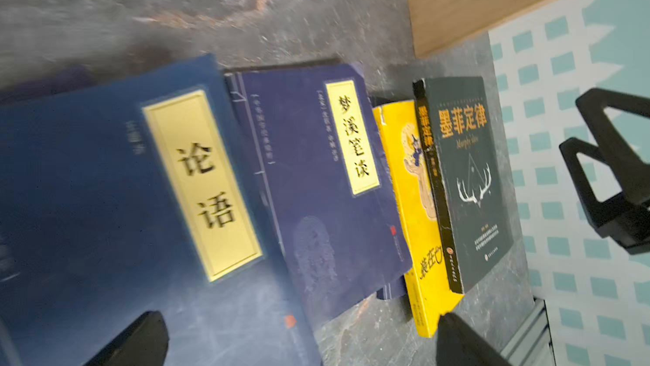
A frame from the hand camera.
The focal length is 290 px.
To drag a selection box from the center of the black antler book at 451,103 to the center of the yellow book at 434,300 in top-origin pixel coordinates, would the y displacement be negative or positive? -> positive
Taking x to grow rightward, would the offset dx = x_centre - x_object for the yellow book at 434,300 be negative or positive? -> negative
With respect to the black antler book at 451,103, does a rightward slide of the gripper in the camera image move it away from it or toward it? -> toward it
